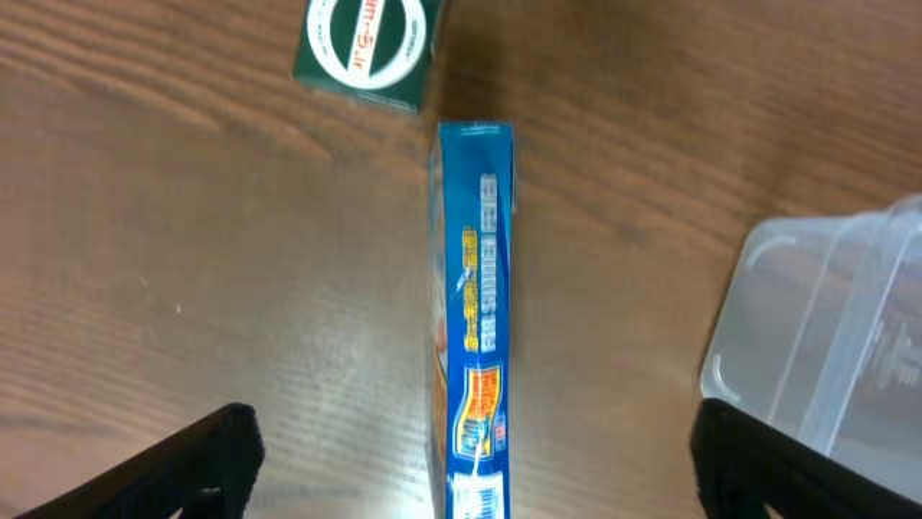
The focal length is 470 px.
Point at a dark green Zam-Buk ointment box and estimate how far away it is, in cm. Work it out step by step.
Pixel: (366, 36)
Edges: (303, 29), (432, 56)
Size in the image = sqrt((432 - 303)^2 + (56 - 29)^2) = 132 px
Physical size: about 6.1 cm
Depth = focal length * physical size / size in the image = 470 * 6.1 / 132 = 21.7 cm
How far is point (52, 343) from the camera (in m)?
0.259
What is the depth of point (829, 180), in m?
0.261
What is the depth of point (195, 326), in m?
0.260
